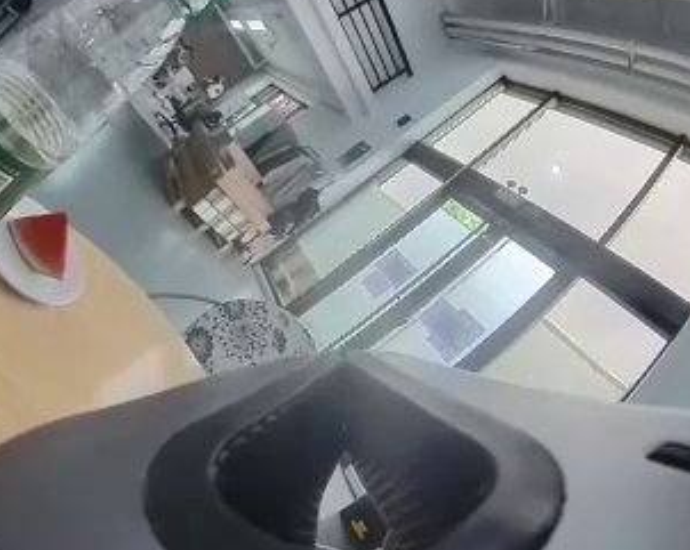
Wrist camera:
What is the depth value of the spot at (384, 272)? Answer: Somewhere near 11.3 feet.
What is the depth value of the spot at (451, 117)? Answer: Somewhere near 12.8 feet.
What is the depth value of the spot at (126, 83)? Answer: Somewhere near 0.5 feet.
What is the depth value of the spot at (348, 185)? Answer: Somewhere near 12.8 feet.
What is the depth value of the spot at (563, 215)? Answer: Somewhere near 9.5 feet.
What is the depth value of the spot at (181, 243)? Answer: Somewhere near 8.9 feet.
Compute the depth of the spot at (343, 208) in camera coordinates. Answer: 13.1 feet or so.
